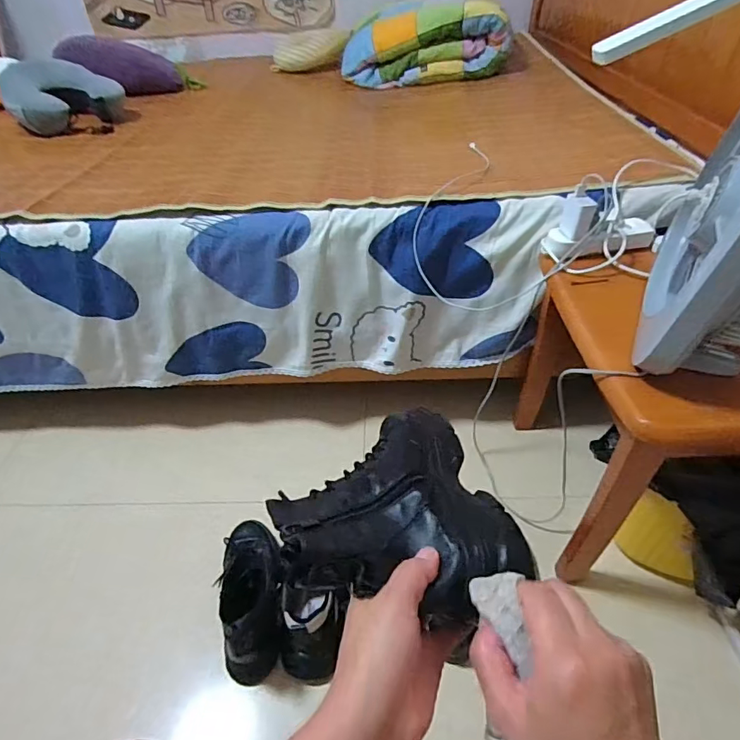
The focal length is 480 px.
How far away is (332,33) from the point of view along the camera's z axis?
1.825 m

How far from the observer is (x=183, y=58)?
1938 mm

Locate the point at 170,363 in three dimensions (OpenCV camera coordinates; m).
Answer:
(-0.400, -0.014, 0.967)

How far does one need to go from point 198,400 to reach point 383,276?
0.539m

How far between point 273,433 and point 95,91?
1047mm

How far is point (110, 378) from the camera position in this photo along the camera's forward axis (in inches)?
40.15

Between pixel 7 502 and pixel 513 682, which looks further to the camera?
pixel 7 502

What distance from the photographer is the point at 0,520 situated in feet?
3.339

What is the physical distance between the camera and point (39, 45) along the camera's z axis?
1.812 metres

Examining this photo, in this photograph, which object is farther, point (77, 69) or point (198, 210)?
point (77, 69)

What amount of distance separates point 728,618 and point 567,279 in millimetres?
597

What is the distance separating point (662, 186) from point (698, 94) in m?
0.262

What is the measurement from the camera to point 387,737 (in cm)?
25.8

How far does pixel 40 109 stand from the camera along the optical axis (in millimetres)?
1218

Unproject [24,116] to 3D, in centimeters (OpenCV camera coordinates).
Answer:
(-86.6, -63.5, 121.2)

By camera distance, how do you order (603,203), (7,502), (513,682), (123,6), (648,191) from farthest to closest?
(123,6) > (7,502) > (648,191) > (603,203) > (513,682)

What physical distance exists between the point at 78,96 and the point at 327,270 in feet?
3.191

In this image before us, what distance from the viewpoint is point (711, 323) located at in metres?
0.485

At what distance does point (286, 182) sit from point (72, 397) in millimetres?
691

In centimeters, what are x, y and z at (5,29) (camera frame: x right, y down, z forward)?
(-131.4, -122.7, 174.3)

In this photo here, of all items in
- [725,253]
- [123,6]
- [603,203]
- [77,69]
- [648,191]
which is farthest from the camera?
[123,6]

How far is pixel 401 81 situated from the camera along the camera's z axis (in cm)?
154.5

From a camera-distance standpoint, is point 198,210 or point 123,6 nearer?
point 198,210
